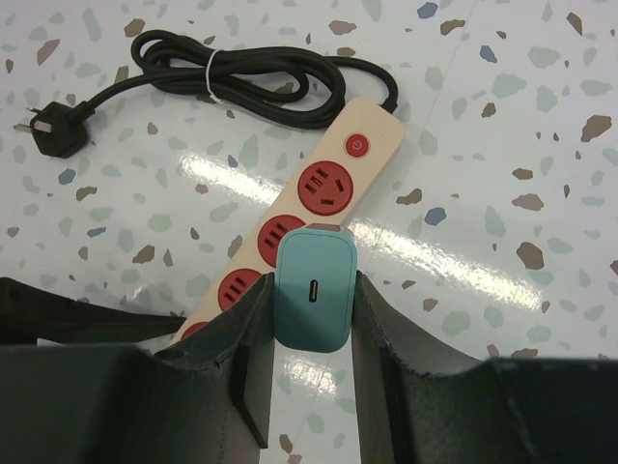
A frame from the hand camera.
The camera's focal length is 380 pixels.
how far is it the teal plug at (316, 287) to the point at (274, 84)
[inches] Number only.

8.4

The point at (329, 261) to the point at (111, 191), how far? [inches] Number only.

9.6

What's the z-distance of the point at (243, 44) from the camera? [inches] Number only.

11.8

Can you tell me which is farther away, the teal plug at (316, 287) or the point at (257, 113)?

point at (257, 113)

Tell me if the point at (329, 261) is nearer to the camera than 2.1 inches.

no

